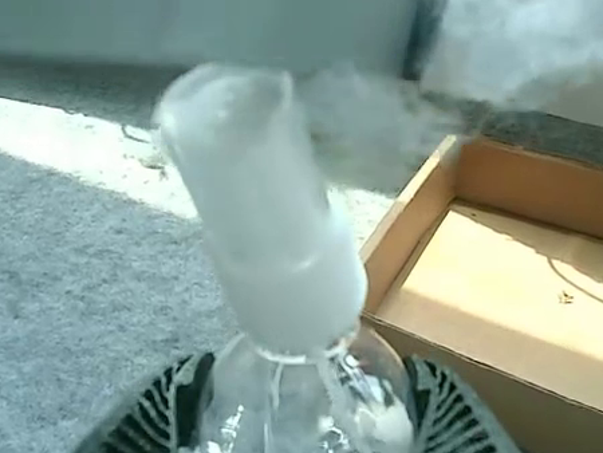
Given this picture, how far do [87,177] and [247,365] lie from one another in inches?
11.82

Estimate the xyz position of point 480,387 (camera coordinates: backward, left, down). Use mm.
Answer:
(-212, -64, 58)

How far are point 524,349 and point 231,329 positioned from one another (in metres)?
0.132

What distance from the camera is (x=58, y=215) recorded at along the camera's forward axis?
350 millimetres

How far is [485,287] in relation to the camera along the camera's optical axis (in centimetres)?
29.3

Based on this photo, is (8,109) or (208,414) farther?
(8,109)

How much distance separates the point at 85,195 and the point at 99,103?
0.120 metres

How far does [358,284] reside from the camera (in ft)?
0.347

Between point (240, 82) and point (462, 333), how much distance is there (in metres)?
0.215

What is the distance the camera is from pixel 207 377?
0.391 feet

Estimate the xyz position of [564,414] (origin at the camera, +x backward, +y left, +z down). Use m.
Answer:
(-0.199, -0.089, 0.064)

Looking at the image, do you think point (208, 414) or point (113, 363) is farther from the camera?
point (113, 363)

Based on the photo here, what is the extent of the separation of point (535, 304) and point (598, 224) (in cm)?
7.0

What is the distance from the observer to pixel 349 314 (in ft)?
0.346

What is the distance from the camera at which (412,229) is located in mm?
300

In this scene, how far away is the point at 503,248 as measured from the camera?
0.315m

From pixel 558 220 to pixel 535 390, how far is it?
0.154 meters

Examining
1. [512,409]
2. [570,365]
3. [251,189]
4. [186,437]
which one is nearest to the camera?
[251,189]

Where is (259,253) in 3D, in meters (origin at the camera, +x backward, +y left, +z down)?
(-0.094, 0.007, 0.004)

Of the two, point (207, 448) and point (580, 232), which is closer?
point (207, 448)

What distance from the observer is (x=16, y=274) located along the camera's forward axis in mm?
310

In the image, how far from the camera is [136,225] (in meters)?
0.341

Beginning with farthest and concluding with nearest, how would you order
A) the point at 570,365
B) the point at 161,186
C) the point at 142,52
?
the point at 161,186
the point at 570,365
the point at 142,52
